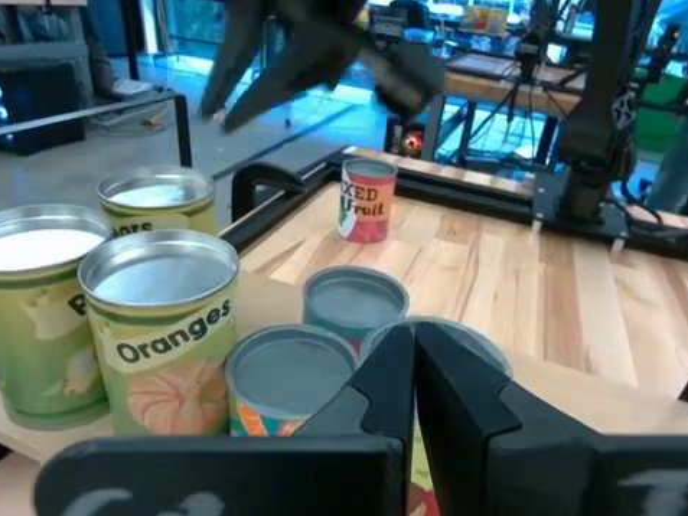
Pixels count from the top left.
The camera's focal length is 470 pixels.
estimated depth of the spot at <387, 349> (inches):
3.5
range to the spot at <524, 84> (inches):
69.9
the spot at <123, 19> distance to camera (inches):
144.9
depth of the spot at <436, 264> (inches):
21.0
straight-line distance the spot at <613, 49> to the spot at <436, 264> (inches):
12.4
